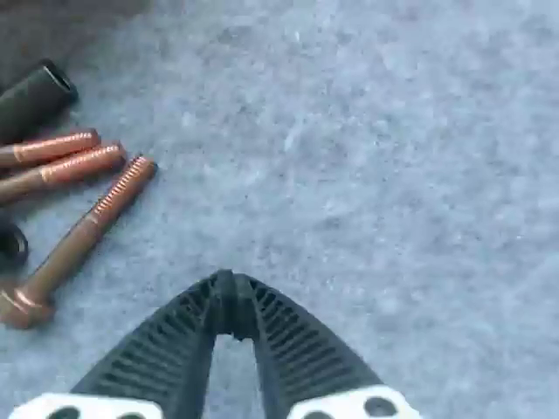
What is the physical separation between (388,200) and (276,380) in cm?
7.6

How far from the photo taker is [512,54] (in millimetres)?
139

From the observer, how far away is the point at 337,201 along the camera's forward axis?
0.460ft

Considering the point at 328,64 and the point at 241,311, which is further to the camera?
the point at 328,64

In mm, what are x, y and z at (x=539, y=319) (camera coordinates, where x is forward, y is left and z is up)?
(125, -80, -35)

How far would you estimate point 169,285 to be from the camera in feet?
0.477

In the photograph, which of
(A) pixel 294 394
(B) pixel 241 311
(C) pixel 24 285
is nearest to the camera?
(A) pixel 294 394

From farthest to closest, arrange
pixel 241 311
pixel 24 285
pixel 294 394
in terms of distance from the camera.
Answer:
pixel 24 285
pixel 241 311
pixel 294 394

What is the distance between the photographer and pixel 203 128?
15.3cm

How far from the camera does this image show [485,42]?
141mm

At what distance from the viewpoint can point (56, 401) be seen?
2.86 inches

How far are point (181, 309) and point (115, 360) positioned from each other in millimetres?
22

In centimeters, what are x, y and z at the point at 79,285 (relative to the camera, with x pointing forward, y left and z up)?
(15.1, 7.9, -2.9)

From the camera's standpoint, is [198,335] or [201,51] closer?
[198,335]

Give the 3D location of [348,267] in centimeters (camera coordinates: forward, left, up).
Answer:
(13.6, -2.2, -2.0)

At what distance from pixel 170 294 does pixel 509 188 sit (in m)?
0.124

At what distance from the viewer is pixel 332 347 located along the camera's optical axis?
0.094 m

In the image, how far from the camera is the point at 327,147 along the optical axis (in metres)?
0.144

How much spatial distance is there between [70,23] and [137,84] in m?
0.046

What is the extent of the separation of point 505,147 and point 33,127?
0.178m

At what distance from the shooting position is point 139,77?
0.161 metres

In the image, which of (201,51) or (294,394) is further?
(201,51)

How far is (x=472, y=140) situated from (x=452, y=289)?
51 mm
